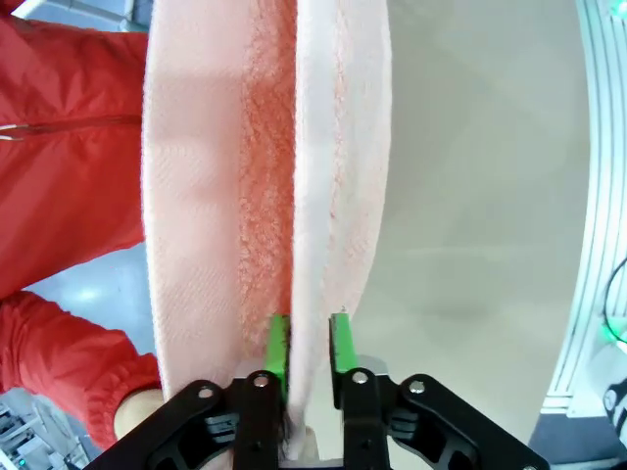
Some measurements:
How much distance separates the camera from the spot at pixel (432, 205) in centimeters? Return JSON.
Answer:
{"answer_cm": 46.8}
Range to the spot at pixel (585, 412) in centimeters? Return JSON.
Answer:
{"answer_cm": 55.3}
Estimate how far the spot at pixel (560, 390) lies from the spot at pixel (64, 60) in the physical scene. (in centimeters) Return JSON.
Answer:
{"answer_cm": 103.8}
